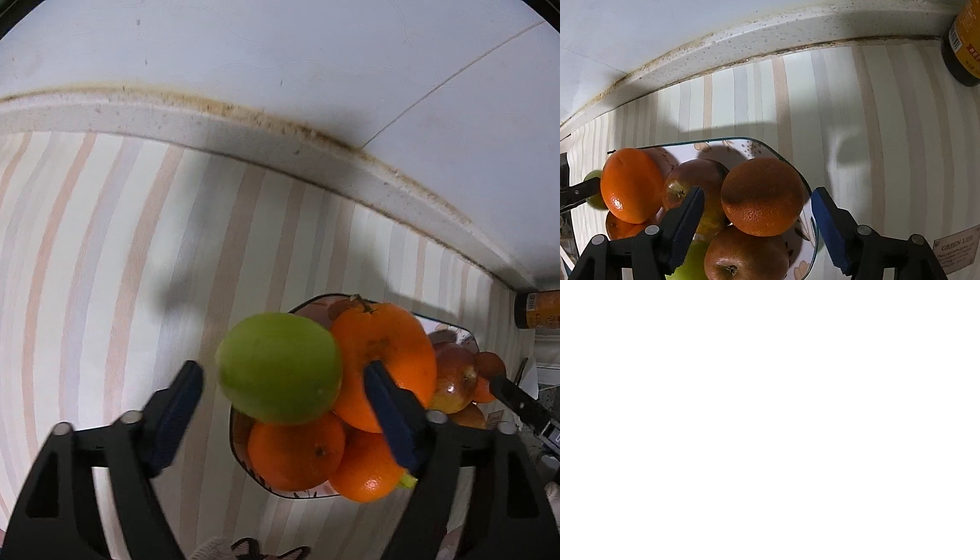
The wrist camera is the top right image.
Planning a pinch grasp on the dark orange located at 763,196: how wide is it?
Options: 0.011 m | 0.024 m | 0.005 m | 0.051 m
0.051 m
